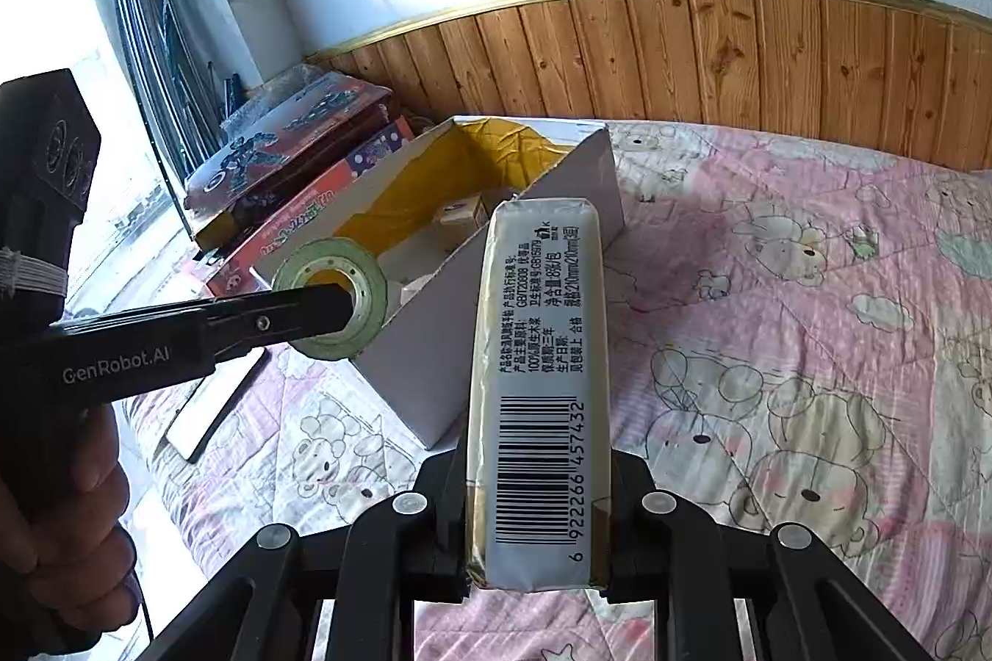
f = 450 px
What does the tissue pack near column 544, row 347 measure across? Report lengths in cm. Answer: 2.6 centimeters
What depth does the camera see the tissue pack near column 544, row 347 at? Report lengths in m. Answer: 0.087 meters
